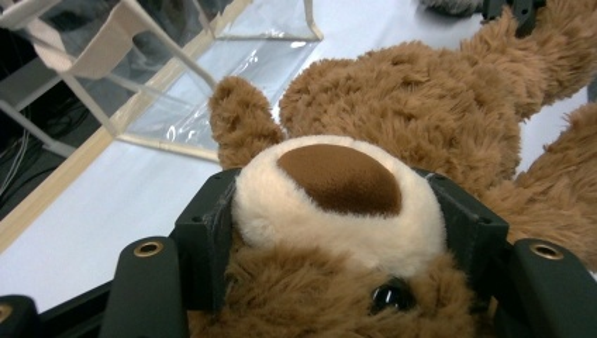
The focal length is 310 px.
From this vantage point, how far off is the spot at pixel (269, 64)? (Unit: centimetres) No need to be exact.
44
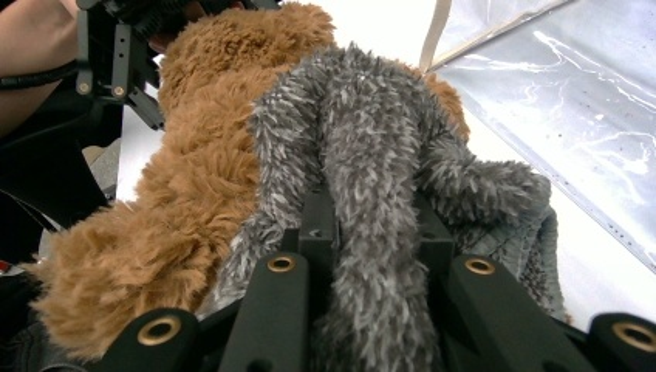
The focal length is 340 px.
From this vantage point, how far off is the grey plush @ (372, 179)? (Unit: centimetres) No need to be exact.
8
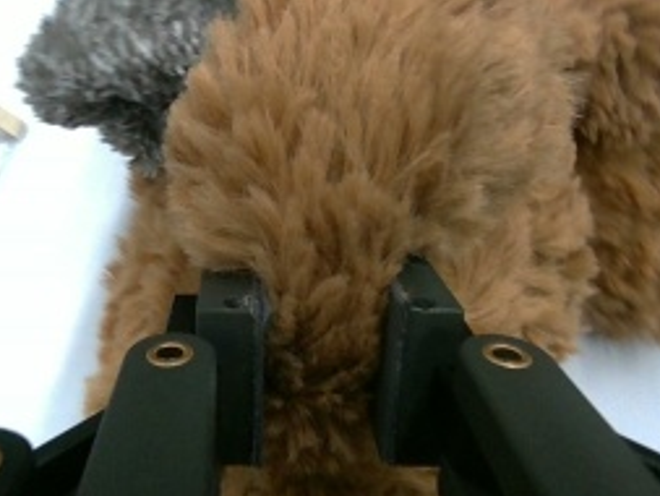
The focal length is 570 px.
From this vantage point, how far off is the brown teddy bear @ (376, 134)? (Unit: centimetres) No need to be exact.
9
